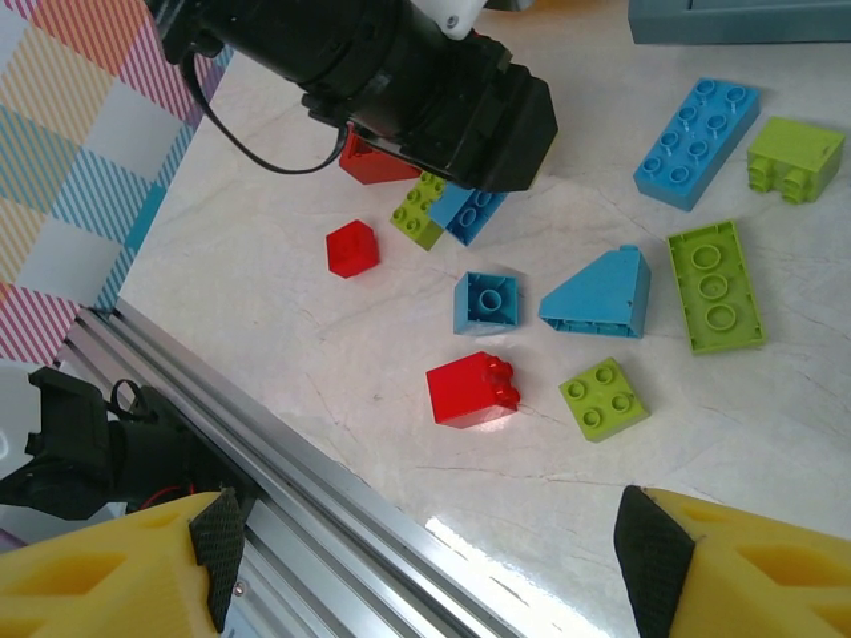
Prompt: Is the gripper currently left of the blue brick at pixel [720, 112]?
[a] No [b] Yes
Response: b

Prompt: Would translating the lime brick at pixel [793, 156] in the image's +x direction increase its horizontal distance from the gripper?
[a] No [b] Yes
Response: b

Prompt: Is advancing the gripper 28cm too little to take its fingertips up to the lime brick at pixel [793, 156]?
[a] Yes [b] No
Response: b

